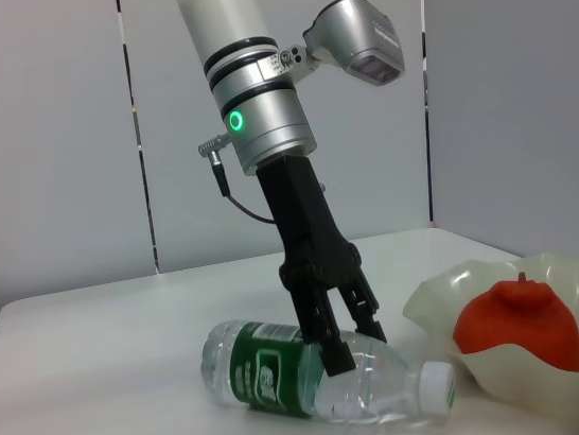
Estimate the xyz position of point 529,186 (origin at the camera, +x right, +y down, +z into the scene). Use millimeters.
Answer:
(273, -36, 739)

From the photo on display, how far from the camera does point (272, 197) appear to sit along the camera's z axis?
0.425 m

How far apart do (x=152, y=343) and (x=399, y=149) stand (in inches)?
18.54

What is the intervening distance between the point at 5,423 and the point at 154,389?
11.2 cm

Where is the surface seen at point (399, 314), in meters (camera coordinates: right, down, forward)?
(0.108, 0.095, 0.633)

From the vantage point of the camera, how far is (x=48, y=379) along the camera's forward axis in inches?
22.04

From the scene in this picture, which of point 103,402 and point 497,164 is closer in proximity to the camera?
point 103,402

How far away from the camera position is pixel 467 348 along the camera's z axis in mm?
472

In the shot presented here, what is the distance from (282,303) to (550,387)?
331mm

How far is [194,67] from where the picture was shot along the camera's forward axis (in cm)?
82.4

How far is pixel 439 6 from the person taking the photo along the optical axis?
0.845m

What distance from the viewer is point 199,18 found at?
43.0 centimetres

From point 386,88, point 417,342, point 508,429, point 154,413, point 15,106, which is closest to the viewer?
point 508,429

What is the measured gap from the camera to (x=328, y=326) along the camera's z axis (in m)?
0.405

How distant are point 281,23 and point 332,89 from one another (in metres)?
0.110

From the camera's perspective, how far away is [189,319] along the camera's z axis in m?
0.668

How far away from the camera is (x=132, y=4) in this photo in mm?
789

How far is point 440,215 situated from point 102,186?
47.3 cm

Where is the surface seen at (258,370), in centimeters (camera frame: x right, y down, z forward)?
(-2.2, 10.8, 45.3)

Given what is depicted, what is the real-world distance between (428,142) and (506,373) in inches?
21.53

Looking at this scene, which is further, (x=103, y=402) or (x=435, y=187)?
(x=435, y=187)

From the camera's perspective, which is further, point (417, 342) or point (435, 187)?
point (435, 187)

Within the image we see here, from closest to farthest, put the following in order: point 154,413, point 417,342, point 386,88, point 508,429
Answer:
point 508,429 → point 154,413 → point 417,342 → point 386,88
